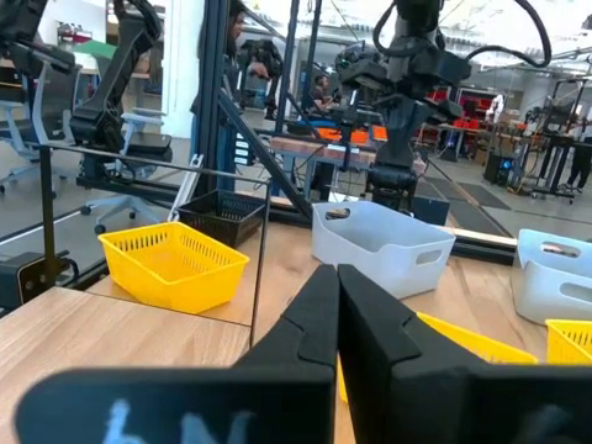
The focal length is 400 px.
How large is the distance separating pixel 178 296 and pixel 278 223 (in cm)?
39.7

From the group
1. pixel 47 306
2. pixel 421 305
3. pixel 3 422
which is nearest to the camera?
pixel 3 422

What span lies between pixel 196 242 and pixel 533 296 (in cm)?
46.2

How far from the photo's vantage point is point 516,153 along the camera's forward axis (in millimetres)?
4495

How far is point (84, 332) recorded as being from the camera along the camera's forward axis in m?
0.34

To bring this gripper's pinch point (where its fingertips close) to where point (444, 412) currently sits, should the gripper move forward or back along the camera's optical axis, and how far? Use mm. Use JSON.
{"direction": "back", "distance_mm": 63}

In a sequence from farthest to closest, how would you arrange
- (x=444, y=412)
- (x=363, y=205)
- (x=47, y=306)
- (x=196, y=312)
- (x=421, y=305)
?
1. (x=363, y=205)
2. (x=421, y=305)
3. (x=196, y=312)
4. (x=47, y=306)
5. (x=444, y=412)

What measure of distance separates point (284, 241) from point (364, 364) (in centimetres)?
63.9

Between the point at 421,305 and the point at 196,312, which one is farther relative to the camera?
the point at 421,305

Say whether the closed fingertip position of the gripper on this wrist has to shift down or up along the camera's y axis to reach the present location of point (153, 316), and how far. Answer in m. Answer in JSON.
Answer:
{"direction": "down", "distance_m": 0.070}

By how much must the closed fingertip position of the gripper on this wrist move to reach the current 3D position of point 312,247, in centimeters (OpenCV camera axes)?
(1.6, 2.3, 55.2)

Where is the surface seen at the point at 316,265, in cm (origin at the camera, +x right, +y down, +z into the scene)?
(3.2, 6.9, 63.3)

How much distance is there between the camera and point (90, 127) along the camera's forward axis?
827mm

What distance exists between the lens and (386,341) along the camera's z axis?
0.07 meters

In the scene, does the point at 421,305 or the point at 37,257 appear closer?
the point at 37,257

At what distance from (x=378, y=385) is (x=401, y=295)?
525 mm

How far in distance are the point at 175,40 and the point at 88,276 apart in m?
0.56

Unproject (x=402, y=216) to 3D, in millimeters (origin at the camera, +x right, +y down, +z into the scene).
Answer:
(185, -10, 691)

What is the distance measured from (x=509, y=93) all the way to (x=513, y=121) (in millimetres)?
325

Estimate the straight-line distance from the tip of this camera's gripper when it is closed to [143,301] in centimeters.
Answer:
39.1

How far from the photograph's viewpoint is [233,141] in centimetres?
88.3

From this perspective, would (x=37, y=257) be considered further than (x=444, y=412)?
Yes

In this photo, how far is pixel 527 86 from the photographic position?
439.9 centimetres

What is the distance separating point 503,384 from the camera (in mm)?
35

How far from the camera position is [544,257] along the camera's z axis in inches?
26.65

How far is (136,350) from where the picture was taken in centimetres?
32.4

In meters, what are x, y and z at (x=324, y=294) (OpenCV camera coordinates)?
(0.006, 0.016, 0.087)
